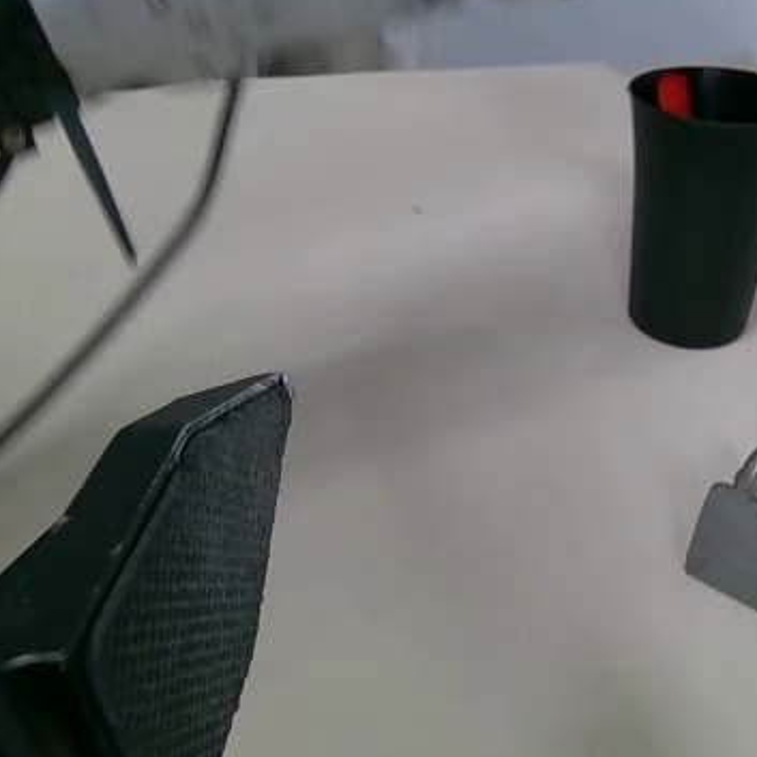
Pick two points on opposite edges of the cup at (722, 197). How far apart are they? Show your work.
Actual span ~ 12.5 cm
Opposite edges: (722, 69), (722, 344)
Span in pixels = 344 - 69 = 275 px
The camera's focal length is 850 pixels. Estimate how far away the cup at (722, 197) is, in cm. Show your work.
Depth = focal length * actual span / span in pixels = 850 * 12.5 / 275 = 38.6 cm
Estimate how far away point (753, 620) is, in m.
0.264
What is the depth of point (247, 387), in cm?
8.9
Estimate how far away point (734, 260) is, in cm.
37.0
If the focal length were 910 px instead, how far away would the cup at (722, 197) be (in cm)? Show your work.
Depth = focal length * actual span / span in pixels = 910 * 12.5 / 275 = 41.4 cm
